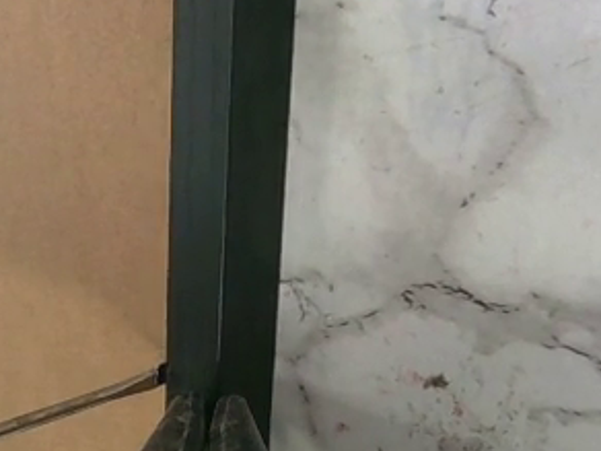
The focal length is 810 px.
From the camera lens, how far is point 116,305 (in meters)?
0.173

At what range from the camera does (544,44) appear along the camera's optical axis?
0.377 ft

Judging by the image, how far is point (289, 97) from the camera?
14.4cm

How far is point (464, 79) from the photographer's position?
0.123 m

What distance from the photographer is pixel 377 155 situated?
0.443 feet

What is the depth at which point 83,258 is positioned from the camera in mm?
180

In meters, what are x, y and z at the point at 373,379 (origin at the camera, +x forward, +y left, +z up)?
(0.140, -0.013, -0.027)

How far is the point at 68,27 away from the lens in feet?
0.566

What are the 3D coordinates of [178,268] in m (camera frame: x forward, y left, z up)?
(0.146, 0.022, -0.008)

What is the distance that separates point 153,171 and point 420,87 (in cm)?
5.7

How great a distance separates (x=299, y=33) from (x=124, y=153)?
4.5 cm

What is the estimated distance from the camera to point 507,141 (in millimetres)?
120

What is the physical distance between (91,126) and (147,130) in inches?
0.75

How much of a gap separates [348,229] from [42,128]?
0.274ft

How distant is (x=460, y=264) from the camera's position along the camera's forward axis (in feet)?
0.415

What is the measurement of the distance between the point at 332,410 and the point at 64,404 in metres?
0.071

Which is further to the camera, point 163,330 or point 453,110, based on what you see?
point 163,330

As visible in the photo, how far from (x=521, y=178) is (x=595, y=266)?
0.053 feet

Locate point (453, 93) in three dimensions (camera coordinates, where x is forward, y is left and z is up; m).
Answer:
(0.125, -0.023, 0.019)

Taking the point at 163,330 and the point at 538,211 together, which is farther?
the point at 163,330
